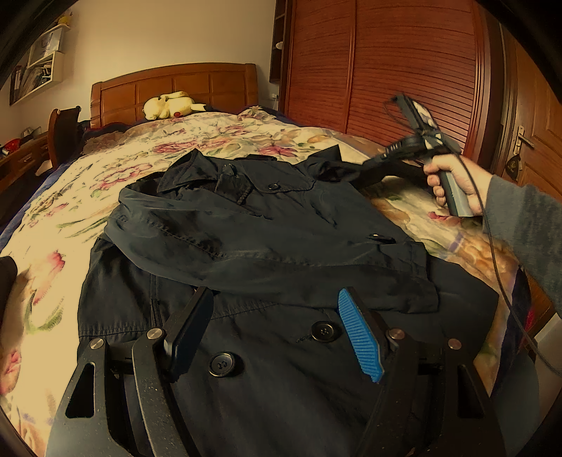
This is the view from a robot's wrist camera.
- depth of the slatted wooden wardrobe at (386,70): 0.634 m
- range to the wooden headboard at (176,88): 1.212 m
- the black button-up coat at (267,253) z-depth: 0.249 m
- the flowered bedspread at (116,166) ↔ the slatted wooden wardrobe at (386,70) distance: 1.140 m
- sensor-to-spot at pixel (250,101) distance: 1.537 m
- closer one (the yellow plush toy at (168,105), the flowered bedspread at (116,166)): The flowered bedspread
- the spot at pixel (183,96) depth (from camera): 1.188 m
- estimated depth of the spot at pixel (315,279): 0.216 m
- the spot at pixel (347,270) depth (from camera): 0.222 m
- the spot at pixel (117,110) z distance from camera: 1.070 m
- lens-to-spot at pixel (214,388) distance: 0.126 m
